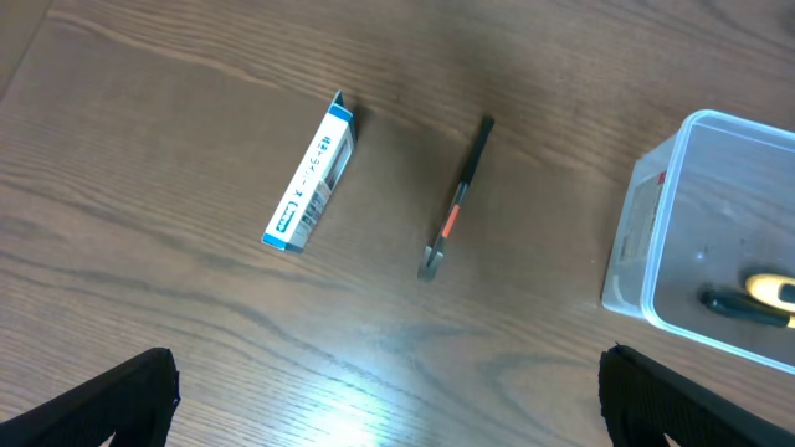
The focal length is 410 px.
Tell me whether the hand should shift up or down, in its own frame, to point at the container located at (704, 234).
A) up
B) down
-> B)
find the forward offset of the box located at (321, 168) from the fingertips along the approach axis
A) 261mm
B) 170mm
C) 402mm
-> A)
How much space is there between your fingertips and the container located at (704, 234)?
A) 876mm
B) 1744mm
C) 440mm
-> C)
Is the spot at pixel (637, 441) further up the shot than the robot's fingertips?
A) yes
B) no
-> B)
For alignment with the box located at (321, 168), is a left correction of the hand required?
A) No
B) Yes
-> B)
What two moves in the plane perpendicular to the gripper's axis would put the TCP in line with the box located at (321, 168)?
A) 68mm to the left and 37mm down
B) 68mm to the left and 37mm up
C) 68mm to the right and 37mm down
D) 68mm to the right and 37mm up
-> A)
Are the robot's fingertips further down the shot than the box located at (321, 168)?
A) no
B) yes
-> B)
